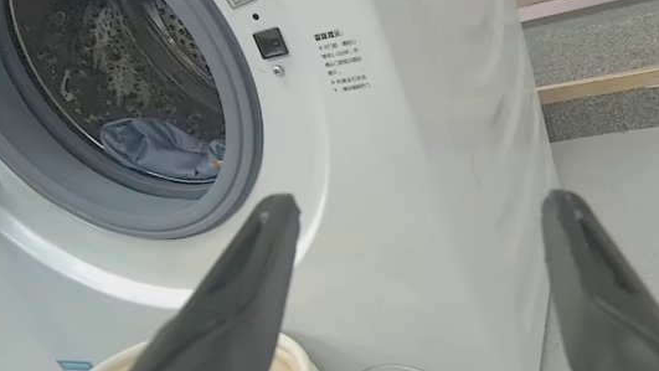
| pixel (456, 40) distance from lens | 54.0 cm |
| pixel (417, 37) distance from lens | 46.0 cm |
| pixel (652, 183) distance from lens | 88.3 cm |
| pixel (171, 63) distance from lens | 71.7 cm |
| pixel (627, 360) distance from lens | 7.5 cm |
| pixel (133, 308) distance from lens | 70.9 cm |
